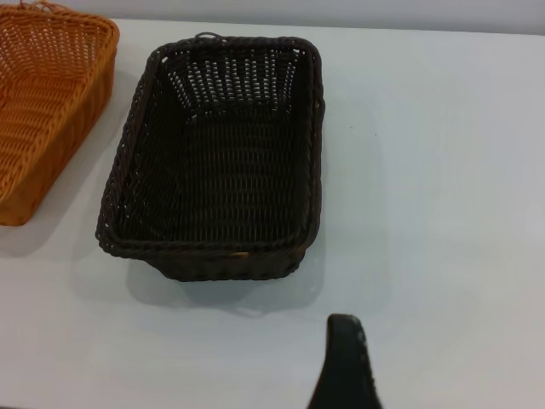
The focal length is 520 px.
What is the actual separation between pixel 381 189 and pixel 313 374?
0.219 meters

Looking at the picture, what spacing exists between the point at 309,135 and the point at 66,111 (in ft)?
0.881

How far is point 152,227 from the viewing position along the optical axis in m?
0.518

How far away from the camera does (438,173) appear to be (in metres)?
0.586

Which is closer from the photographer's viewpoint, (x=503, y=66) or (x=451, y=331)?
(x=451, y=331)

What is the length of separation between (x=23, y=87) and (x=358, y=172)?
17.48 inches

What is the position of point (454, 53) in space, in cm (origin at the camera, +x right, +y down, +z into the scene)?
(24.7, -20.7, 69.4)

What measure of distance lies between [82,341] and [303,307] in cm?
21.3

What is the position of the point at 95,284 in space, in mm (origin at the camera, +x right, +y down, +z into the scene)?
(-174, 76, 526)

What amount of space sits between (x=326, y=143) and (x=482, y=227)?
0.195 metres

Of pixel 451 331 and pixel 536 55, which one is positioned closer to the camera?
pixel 451 331

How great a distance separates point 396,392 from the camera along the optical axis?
0.458 meters

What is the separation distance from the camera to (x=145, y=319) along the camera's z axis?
1.652 feet

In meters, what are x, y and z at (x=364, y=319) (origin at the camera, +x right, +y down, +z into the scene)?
(0.092, 0.105, 0.495)

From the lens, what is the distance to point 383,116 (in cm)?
63.7

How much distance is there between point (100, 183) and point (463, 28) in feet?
1.795

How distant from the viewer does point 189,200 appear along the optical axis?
568 millimetres

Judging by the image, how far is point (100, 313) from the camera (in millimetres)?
509

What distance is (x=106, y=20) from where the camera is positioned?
0.620 metres

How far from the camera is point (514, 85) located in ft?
2.154
